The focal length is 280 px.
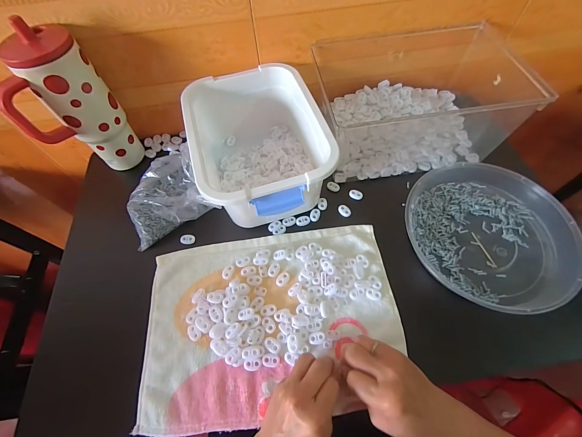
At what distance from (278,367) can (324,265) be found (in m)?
0.14

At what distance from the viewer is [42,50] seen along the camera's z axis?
360 millimetres

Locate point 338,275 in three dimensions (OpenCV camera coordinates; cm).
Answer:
(6.8, 8.1, 39.6)

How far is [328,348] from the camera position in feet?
1.16

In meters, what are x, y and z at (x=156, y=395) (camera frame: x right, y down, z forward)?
(-0.165, 0.218, 0.344)

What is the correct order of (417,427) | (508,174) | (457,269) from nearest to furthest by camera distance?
(417,427) → (457,269) → (508,174)

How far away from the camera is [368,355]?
11.94 inches

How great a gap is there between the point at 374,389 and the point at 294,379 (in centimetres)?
8.3

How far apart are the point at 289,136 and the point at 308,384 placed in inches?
16.09

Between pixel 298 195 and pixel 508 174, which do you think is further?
pixel 508 174

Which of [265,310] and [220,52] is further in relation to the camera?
[220,52]

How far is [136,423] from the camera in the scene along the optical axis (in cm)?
33.0

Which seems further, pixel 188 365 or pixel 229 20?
pixel 229 20

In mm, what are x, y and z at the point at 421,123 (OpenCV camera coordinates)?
(239, -173, 499)

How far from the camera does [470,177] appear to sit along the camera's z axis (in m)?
0.47

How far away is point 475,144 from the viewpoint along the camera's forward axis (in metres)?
0.51

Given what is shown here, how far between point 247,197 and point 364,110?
0.30 metres

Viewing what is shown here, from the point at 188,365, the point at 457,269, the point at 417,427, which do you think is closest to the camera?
the point at 417,427

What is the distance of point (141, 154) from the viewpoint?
0.53m

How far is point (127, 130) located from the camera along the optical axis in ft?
1.61

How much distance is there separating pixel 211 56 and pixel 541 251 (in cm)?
59.6

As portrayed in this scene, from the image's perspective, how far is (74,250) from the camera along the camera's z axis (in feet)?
1.53

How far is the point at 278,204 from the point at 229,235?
0.11 meters
